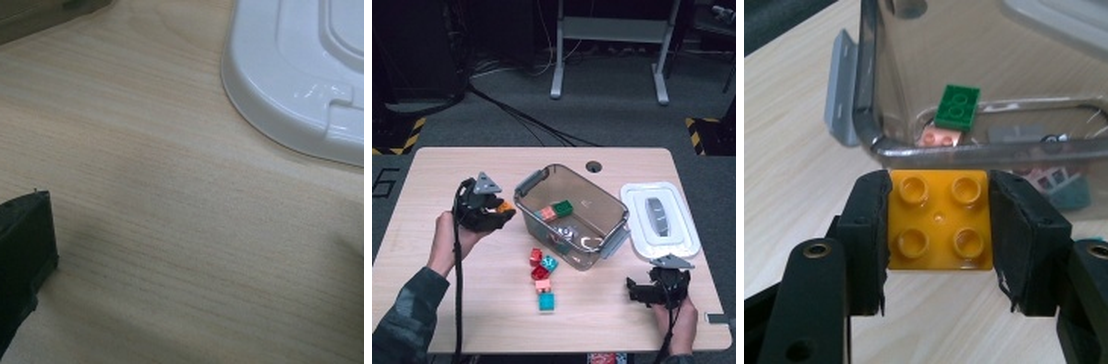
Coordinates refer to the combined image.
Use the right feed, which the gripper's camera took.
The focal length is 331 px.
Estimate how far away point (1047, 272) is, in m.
0.076
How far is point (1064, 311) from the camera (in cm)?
7.2
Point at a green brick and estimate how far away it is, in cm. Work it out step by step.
Location: (958, 105)
Edge pixels: (940, 102), (975, 113)
Size in pixels = √((975 − 940)² + (113 − 102)²) = 37 px
Real size ≈ 3.2 cm
Distance from the camera = focal length × real size / size in pixels = 331 × 3.2 / 37 = 28.6 cm
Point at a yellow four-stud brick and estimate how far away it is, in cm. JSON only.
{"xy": [938, 222], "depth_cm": 10.6}
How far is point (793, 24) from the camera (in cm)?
147.6
